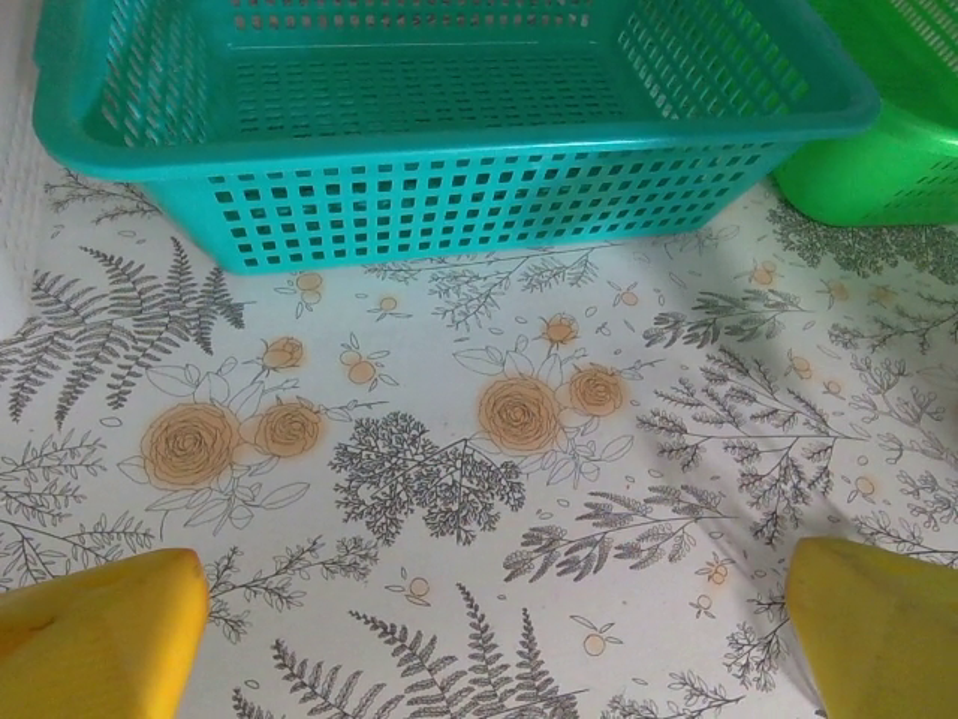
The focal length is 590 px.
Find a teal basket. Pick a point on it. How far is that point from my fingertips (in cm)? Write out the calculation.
Where the fingertips would meet: pixel (495, 574), depth ≈ 9.4 cm
Teal basket: pixel (596, 150), depth ≈ 22.8 cm
Forward = object depth - fingertip depth = 22.8 - 9.4 = 13.4 cm
Right of the fingertips ≈ 4.2 cm
Down from the fingertips ≈ -11.7 cm
Straight-line distance = √(forward² + right² + down²) = √(13.4² + 4.2² + (-11.7)²) = 18.3 cm
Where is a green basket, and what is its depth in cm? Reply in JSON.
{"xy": [889, 176], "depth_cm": 31.6}
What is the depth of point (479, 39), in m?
0.418
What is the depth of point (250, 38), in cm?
37.8
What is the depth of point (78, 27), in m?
0.227
